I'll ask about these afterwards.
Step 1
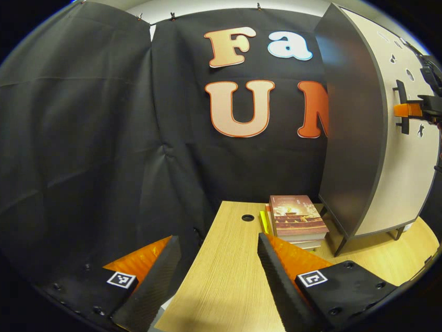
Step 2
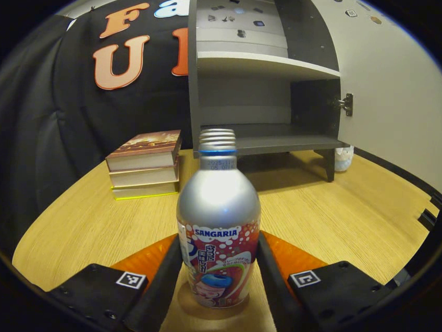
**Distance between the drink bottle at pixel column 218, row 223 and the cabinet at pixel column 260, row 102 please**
57.8 centimeters

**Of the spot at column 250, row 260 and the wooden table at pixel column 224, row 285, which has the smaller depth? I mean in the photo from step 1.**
the wooden table at pixel column 224, row 285

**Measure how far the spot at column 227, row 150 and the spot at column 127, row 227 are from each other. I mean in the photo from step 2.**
32.5 centimeters

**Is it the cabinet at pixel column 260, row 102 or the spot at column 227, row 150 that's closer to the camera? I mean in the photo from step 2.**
the spot at column 227, row 150

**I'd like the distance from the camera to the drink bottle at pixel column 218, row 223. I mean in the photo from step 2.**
9.8 centimeters

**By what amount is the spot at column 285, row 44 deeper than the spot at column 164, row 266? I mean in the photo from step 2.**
40.4 centimeters

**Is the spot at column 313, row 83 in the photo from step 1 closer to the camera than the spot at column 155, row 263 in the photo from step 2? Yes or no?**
no

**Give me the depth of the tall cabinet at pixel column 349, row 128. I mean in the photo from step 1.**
41.6 centimeters

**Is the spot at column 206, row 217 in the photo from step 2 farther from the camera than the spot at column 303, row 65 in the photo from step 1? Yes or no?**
no

